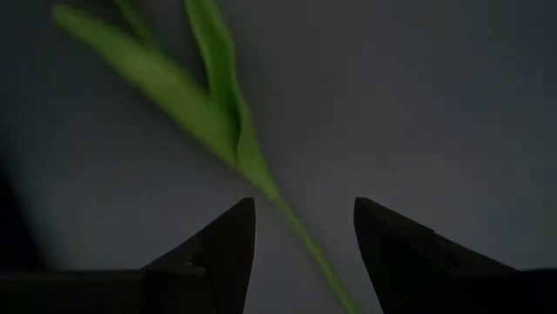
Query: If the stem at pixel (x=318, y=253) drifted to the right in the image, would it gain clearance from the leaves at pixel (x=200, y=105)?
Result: yes
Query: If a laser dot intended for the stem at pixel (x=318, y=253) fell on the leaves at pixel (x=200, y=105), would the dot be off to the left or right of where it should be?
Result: left
